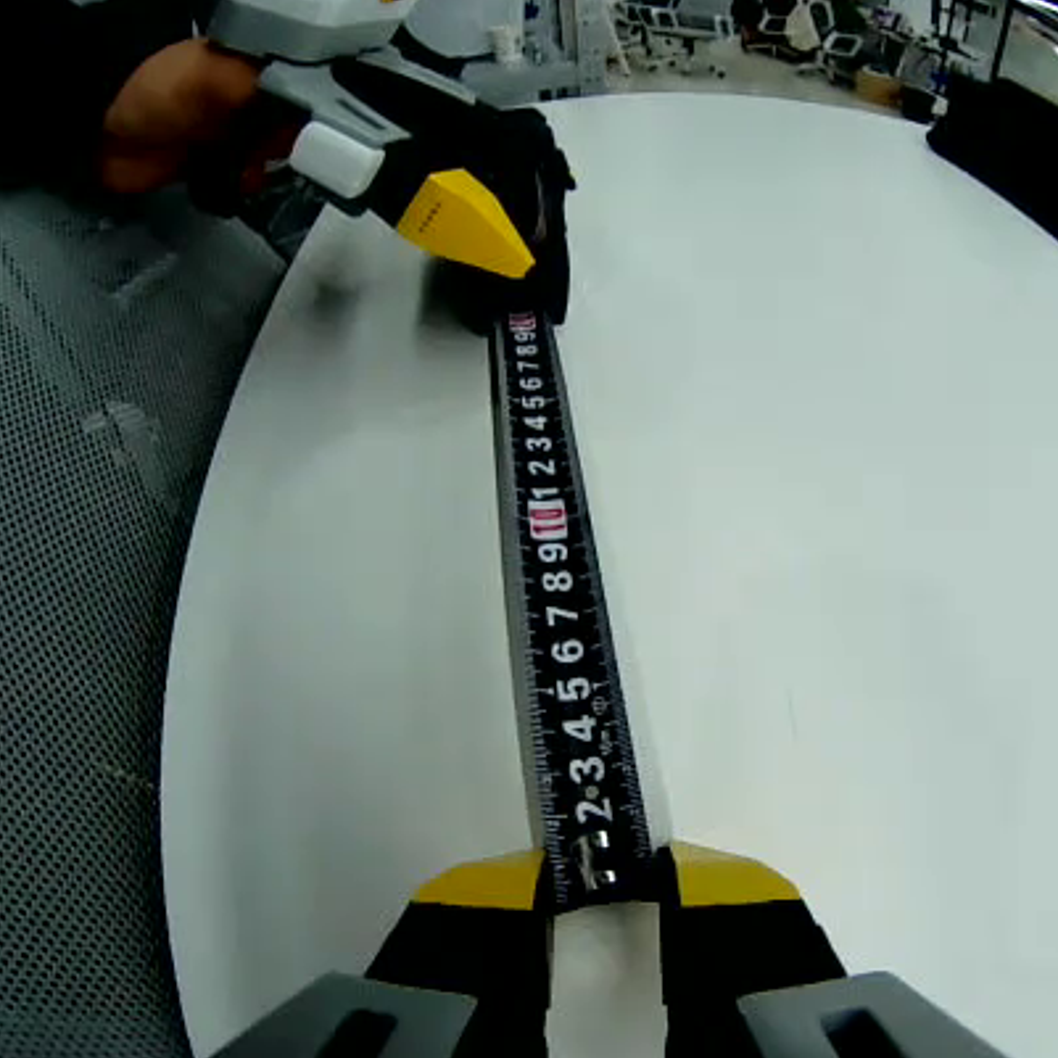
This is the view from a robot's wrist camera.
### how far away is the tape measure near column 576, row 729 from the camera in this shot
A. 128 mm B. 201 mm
A

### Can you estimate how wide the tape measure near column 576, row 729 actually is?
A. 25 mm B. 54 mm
A

